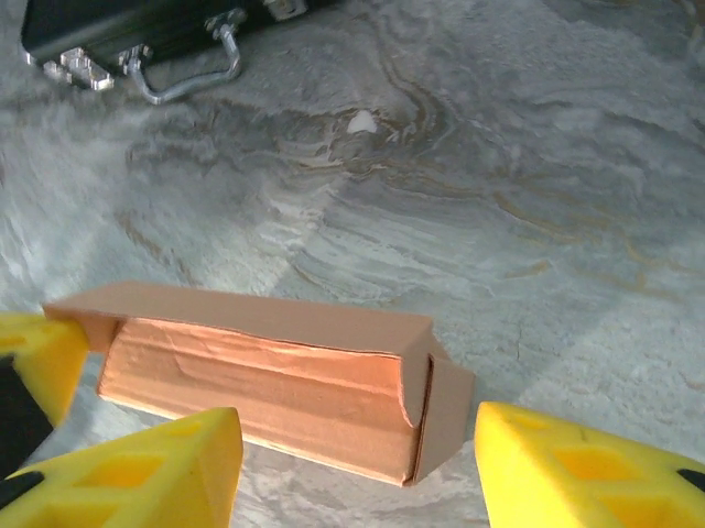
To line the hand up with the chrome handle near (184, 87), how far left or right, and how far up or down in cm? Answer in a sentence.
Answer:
The end effector points straight at the chrome handle near (184, 87) after shifting 14.3cm to the left and 5.4cm up.
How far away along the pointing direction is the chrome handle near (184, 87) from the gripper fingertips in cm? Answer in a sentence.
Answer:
In the pointing direction, the distance still to close between the jaws and the chrome handle near (184, 87) is 32.2cm.
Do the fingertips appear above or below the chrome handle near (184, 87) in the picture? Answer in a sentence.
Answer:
The fingertips appear below the chrome handle near (184, 87) in the picture.
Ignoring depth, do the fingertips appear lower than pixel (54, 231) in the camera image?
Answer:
Yes.
